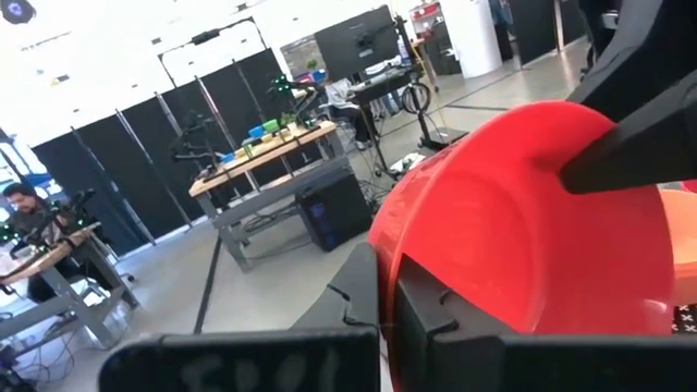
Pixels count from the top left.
> What is the depth value of the spot at pixel x=291, y=250? Round it.
3.1m
> What is the depth value of the spot at pixel x=219, y=244? Round it.
3.9m
> What is the depth value of the spot at pixel x=120, y=215? Round it.
4.3m
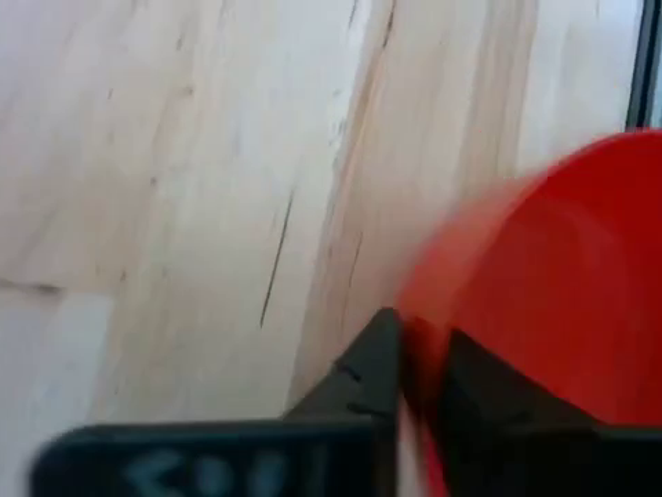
> What is the depth value of the spot at pixel x=595, y=79? Round it.
0.2m
> What is the depth value of the spot at pixel x=72, y=105? Round it.
0.1m
> What is the depth value of the spot at pixel x=130, y=87? Round it.
0.1m
